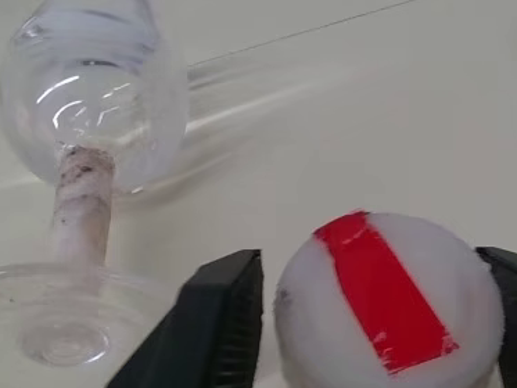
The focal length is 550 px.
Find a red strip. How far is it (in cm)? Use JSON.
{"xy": [405, 330], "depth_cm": 8.1}
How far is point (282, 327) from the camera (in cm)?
8.8
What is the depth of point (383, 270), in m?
0.088
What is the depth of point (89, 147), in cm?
19.4
